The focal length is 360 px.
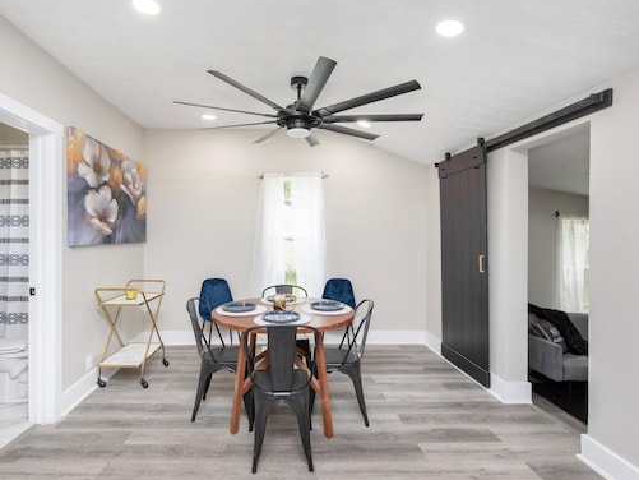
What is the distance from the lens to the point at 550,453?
2.46 m

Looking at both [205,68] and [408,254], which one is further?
[408,254]

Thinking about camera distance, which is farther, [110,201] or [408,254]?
[408,254]

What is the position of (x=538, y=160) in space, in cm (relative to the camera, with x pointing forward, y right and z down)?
(398, 228, -84)

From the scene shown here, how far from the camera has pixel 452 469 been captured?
2.23 meters

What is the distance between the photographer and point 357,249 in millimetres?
4609

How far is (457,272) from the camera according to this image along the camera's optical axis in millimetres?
3909

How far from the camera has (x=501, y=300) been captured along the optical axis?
326 cm

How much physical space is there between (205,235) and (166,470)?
2784 millimetres

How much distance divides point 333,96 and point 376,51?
31.0 inches

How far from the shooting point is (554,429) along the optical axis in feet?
9.10

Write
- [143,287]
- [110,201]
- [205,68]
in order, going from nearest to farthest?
[205,68], [110,201], [143,287]

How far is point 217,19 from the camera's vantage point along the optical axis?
6.50 feet

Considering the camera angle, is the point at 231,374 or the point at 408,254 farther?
the point at 408,254

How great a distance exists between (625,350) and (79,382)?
3795 millimetres

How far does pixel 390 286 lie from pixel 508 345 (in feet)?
5.35

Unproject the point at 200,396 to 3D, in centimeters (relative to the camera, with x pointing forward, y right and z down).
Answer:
(263, -91, 118)

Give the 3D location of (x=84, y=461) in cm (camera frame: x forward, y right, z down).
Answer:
(207, -145, 136)

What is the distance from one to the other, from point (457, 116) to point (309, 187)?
73.7 inches

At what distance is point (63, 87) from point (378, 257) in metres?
3.69

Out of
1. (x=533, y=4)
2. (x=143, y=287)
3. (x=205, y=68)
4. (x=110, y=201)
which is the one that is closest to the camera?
(x=533, y=4)

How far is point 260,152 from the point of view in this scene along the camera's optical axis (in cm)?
443

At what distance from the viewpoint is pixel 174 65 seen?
254cm
